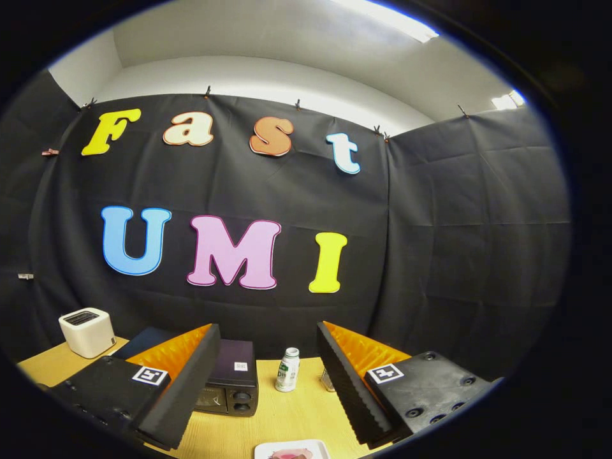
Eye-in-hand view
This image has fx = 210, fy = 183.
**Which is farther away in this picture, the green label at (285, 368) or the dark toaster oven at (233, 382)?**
green label

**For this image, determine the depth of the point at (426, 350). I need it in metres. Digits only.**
0.736

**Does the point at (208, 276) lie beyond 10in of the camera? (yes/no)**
Yes

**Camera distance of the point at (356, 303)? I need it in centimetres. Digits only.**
99.3

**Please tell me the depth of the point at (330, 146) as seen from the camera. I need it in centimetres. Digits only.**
104.3

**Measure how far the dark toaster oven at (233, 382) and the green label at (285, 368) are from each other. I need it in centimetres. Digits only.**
20.5

